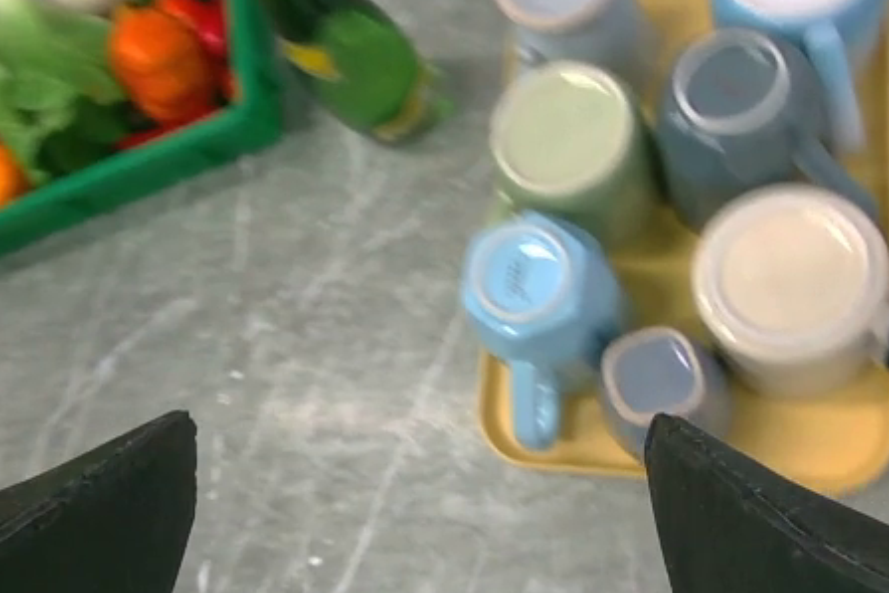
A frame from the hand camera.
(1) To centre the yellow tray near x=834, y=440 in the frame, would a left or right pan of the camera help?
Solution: Right
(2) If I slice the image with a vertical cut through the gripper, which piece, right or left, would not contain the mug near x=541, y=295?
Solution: Left
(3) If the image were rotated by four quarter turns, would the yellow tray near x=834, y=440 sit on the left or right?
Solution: Right
